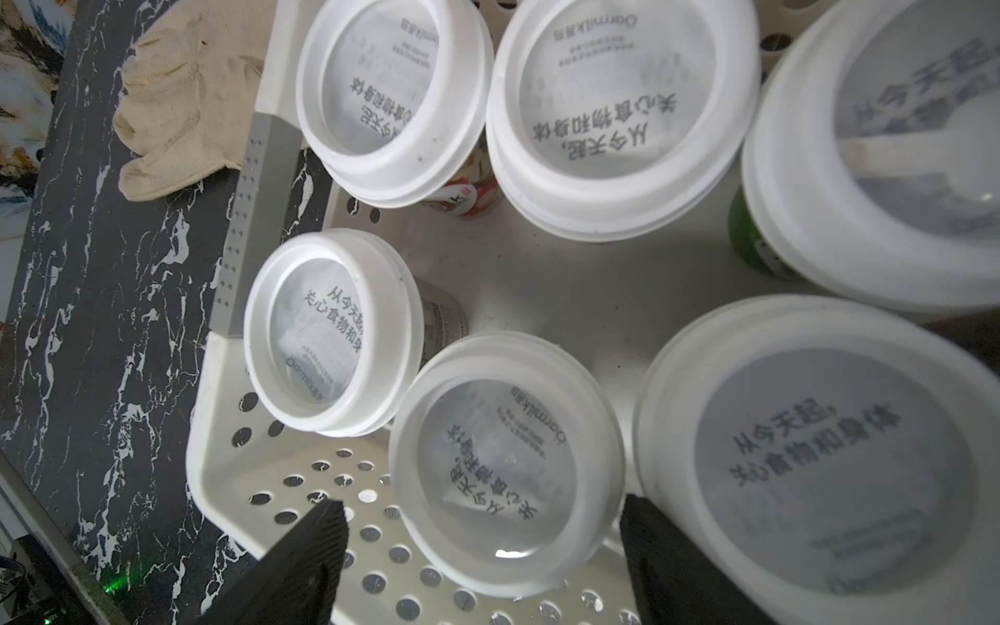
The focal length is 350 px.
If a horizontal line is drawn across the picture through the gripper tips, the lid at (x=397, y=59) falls above it.
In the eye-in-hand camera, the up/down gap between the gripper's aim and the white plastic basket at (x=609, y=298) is 0.023m up.
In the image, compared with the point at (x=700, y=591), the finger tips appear higher.
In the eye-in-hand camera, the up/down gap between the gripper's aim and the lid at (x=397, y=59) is 0.108m up.
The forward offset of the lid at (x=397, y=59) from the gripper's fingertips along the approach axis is 0.081m.
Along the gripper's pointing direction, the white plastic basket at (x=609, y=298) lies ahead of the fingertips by 0.086m.
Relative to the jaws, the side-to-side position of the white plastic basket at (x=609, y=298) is 0.056m right.
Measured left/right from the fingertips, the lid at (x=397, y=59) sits 0.031m left.
